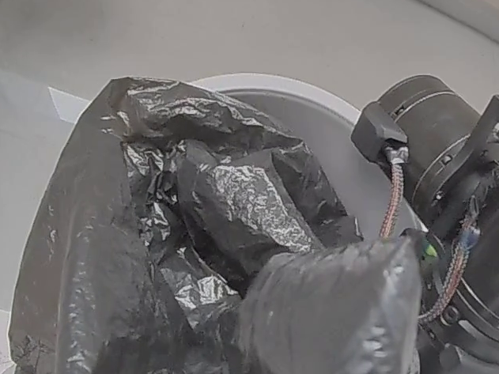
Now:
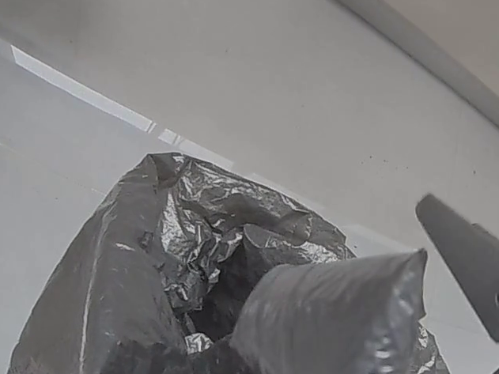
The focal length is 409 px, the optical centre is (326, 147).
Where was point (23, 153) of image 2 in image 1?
[58, 147]
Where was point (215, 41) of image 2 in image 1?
[229, 17]
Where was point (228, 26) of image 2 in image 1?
[240, 2]
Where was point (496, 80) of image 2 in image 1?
out of view
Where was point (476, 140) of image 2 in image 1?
out of view
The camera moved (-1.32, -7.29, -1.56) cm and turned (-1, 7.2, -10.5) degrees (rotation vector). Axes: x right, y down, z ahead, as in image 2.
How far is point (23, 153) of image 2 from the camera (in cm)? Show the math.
Match in image 1: (58, 147)
Lens distortion: too large to triangulate
Depth by eye ≈ 38.3 cm
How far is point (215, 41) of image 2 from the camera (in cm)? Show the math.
Match in image 1: (229, 17)
Lens distortion: too large to triangulate
Depth by eye ≈ 54.2 cm
